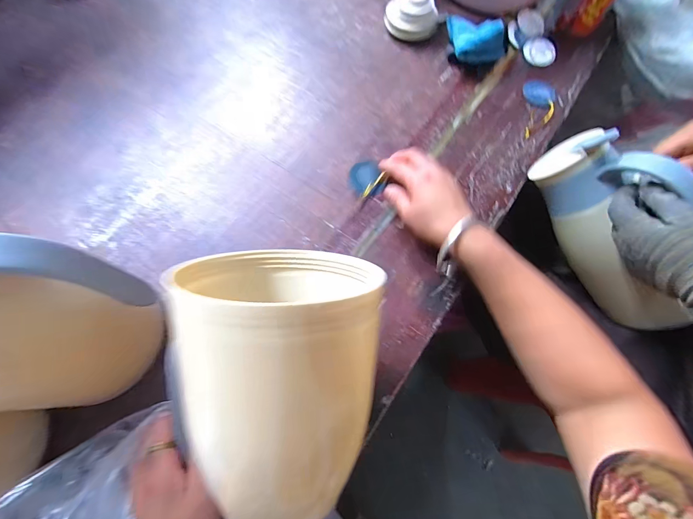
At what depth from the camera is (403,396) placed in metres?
0.992

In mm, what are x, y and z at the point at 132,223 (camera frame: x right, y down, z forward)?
(-279, -47, 406)

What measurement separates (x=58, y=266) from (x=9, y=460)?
10.43 inches

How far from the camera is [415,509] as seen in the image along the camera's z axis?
87.5 centimetres

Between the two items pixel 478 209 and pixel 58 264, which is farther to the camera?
pixel 478 209

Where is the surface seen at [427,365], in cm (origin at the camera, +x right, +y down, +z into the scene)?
(26.5, 34.7, 101.1)

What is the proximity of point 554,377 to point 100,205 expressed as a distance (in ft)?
1.908

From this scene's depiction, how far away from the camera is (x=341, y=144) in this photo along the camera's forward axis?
0.457m

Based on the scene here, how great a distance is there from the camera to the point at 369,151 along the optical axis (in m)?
0.449

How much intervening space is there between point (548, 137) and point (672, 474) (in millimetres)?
424

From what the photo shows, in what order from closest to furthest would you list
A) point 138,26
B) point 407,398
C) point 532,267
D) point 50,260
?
point 50,260 → point 532,267 → point 138,26 → point 407,398

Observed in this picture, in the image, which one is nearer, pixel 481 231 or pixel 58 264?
pixel 58 264

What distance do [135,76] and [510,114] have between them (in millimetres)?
604

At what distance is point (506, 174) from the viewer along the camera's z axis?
0.438m

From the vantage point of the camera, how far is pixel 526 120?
0.473 meters

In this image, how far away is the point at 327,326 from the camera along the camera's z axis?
16.4 centimetres

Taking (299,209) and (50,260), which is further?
(299,209)

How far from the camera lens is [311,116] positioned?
1.553 feet

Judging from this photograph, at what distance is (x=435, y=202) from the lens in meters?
0.332

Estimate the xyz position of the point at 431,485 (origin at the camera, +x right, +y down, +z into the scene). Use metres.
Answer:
(0.246, 0.657, 0.902)

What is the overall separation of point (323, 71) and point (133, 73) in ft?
1.029

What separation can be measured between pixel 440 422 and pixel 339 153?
2.927 feet

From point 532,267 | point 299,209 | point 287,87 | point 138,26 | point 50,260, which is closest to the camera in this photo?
point 50,260
